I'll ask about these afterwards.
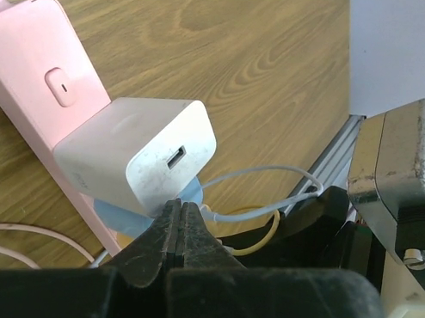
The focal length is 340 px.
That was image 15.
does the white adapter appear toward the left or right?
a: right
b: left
b

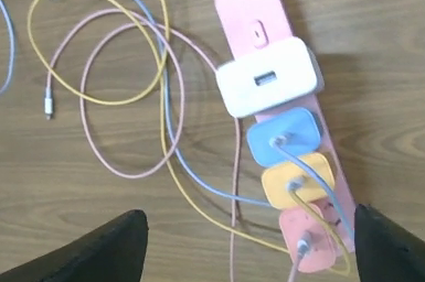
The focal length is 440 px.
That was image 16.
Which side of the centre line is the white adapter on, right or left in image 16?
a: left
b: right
b

